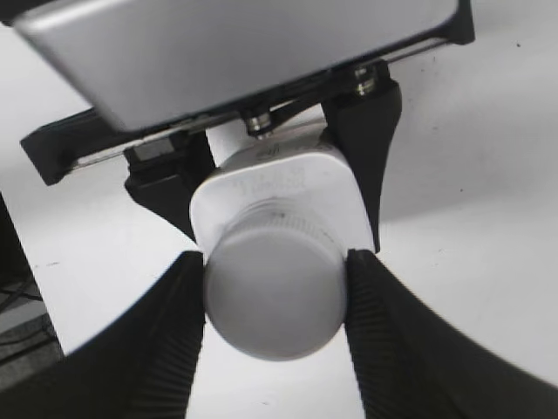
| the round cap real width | 3.7 cm |
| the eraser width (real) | No eraser visible |
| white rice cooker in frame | No |
